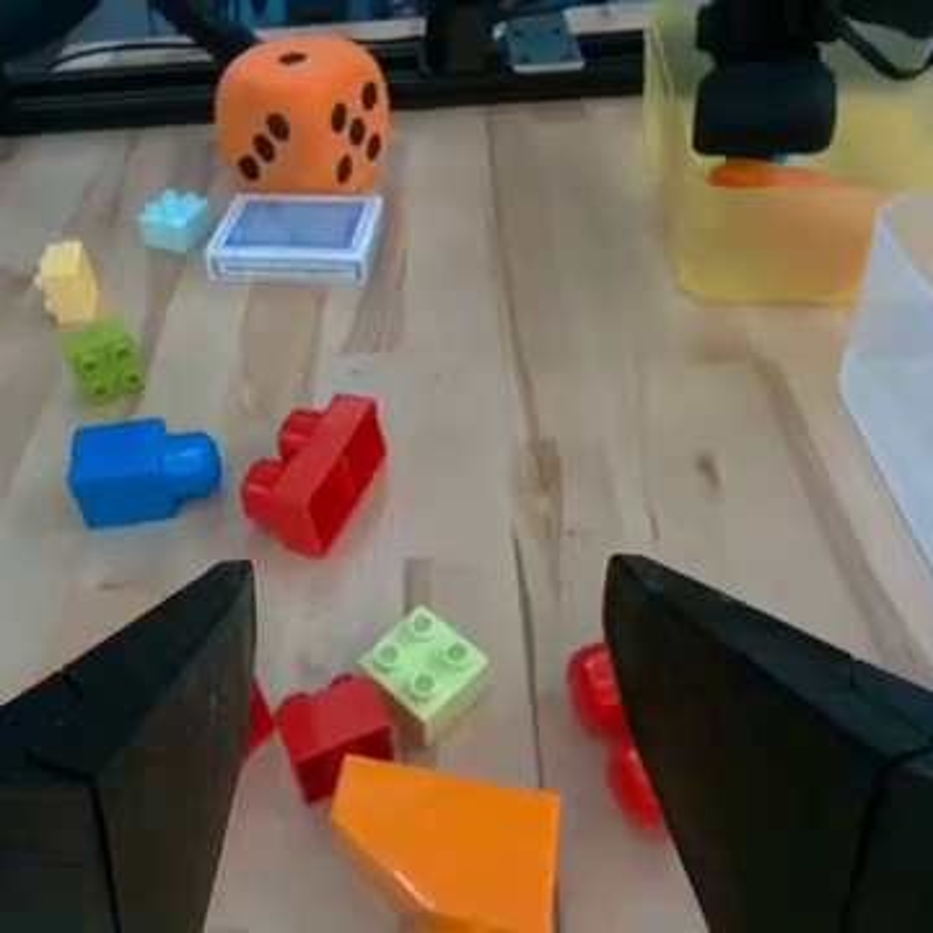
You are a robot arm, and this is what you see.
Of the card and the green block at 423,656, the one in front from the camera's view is the green block.
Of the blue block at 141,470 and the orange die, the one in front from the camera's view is the blue block.
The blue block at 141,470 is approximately 4.2 cm in width.
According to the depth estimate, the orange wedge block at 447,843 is 22.7 cm from the camera.
